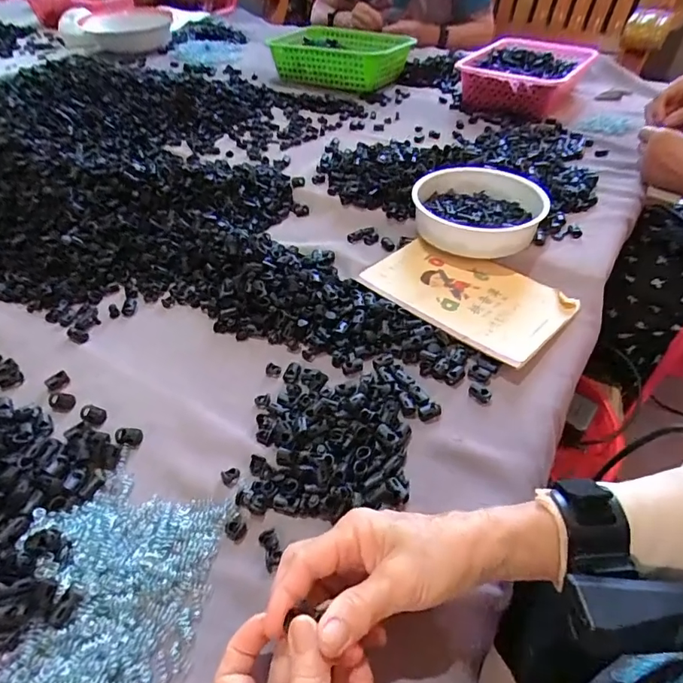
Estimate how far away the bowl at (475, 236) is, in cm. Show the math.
Edge pixels: (412, 200), (550, 200)
Actual size ≈ 17.9 cm
Apparent size = 550 − 412 = 138 px
Focal length ≈ 470 px
Distance from the camera = focal length × actual size / apparent size = 470 × 17.9 / 138 = 61.0 cm
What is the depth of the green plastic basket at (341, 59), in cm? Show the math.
Edge pixels: (267, 43), (406, 60)
Actual size ≈ 32.3 cm
Apparent size = √((406 − 267)² + (60 − 43)²) = 140 px
Distance from the camera = focal length × actual size / apparent size = 470 × 32.3 / 140 = 108.4 cm
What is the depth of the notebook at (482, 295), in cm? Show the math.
Edge pixels: (387, 255), (552, 338)
Actual size ≈ 20.7 cm
Apparent size = √((552 − 387)² + (338 − 255)²) = 185 px
Distance from the camera = focal length × actual size / apparent size = 470 × 20.7 / 185 = 52.6 cm
